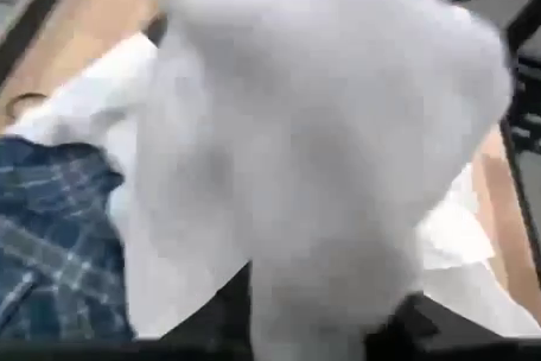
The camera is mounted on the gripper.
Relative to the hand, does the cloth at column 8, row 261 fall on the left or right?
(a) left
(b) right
(a)
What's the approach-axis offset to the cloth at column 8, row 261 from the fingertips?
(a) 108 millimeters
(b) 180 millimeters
(b)
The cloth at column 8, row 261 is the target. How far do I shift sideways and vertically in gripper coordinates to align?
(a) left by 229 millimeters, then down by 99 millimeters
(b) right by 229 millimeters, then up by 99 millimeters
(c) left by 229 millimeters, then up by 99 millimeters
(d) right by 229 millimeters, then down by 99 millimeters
(a)
